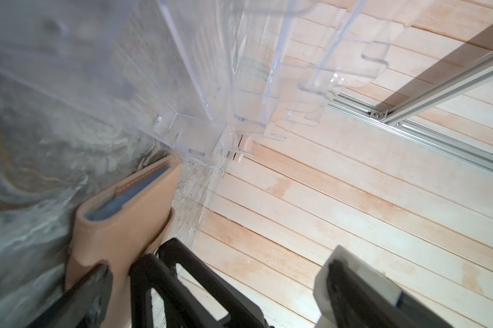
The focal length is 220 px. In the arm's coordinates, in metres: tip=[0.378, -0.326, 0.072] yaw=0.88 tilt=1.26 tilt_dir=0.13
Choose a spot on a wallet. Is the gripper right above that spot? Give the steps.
Wallet: pixel (123, 221)
Spot straight below the gripper: (126, 223)
Error right in the image ~ 0.001 m
Error up in the image ~ 0.005 m
Image right, in the arm's axes = (cos(yaw), sin(yaw)) = (cos(0.88), sin(0.88)) = (0.637, 0.771)
Image up, in the arm's axes = (-sin(yaw), cos(yaw)) = (-0.771, 0.637)
Move = error right * image right + error up * image up = 0.001 * (0.637, 0.771) + 0.005 * (-0.771, 0.637) = (-0.003, 0.004) m
Target = tip + move = (0.378, -0.326) + (-0.003, 0.004) = (0.375, -0.322) m
Length of the move = sqrt((-0.003)**2 + 0.004**2) = 0.005 m
Lined up (within 0.02 m)? 0.005 < 0.02, so yes
